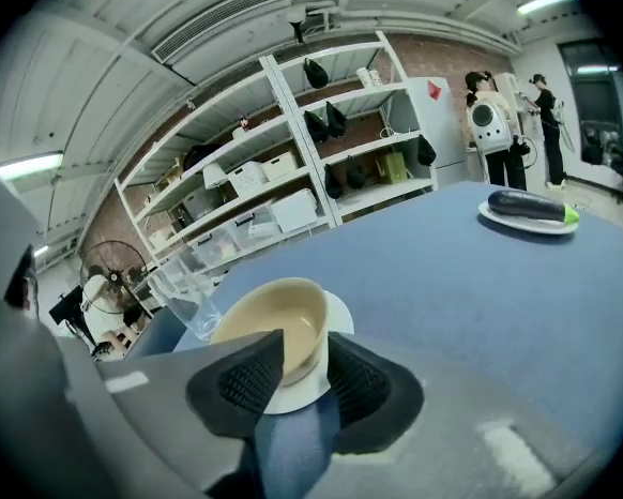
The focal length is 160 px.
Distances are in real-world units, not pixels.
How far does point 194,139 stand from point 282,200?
1251 mm

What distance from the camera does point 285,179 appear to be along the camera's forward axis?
1159 mm

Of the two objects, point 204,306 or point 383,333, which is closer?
point 383,333

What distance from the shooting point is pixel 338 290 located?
0.701 ft

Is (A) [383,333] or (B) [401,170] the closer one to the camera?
(A) [383,333]

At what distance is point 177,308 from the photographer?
18.5cm

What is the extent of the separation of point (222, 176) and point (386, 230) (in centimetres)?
135.5

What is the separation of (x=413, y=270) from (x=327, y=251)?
17.5 centimetres

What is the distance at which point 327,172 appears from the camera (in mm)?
1125

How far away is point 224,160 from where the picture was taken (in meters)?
1.218

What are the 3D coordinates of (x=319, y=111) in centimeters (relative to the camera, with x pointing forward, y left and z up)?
(101.9, -6.9, 104.1)

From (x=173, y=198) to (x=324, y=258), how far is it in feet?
6.487

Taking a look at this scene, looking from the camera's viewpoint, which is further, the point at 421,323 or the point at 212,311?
the point at 212,311

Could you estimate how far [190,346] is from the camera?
0.208 metres

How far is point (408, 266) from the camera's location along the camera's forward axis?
19.9 centimetres

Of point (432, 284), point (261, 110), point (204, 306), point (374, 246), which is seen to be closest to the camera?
point (432, 284)

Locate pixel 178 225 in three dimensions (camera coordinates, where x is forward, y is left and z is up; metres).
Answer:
(1.275, 1.271, 0.238)

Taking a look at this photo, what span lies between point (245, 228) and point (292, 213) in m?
0.406

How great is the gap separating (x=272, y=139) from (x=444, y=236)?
1628 mm

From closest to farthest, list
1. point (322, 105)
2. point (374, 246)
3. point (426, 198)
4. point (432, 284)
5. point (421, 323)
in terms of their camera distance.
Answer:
1. point (421, 323)
2. point (432, 284)
3. point (374, 246)
4. point (426, 198)
5. point (322, 105)

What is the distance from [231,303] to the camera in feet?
0.930

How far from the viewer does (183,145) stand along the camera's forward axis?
47.92 inches

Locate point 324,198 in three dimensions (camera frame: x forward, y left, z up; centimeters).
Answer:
(122.1, -10.4, 39.2)
